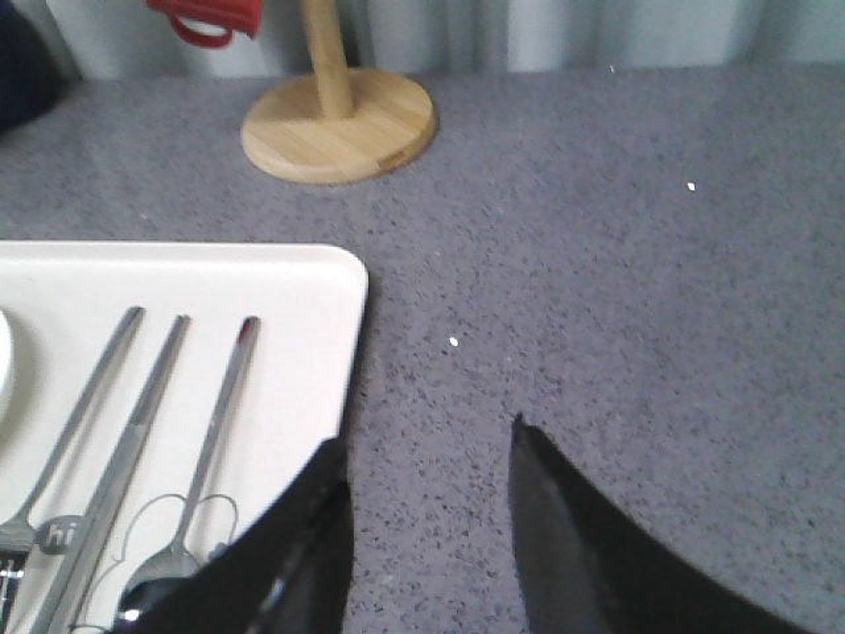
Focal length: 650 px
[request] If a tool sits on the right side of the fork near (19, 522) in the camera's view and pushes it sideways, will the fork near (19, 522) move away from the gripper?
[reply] yes
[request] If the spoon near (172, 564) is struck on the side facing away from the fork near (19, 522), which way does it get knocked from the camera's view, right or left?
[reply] left
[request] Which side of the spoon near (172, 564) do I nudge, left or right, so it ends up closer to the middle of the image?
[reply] left
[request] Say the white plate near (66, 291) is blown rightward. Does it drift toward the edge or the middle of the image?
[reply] the middle
